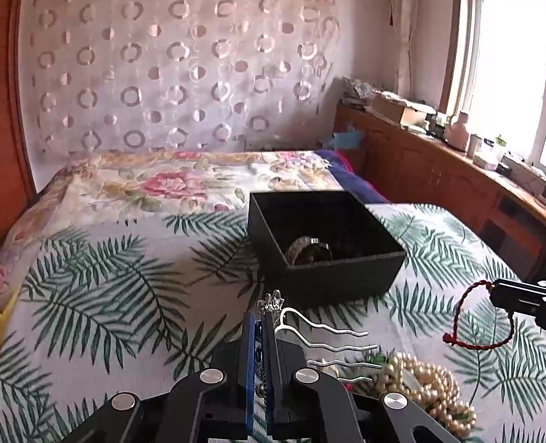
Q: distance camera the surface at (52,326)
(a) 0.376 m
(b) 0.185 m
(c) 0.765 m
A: b
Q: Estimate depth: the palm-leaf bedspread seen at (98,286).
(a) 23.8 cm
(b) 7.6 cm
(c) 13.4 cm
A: a
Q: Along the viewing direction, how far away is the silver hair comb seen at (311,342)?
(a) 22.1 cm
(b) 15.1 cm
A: a
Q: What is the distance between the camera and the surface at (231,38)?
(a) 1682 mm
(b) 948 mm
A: a
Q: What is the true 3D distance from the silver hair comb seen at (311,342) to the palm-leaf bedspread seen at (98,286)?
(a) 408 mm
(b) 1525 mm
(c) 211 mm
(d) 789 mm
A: c
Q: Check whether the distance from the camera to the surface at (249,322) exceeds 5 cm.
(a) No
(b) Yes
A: b
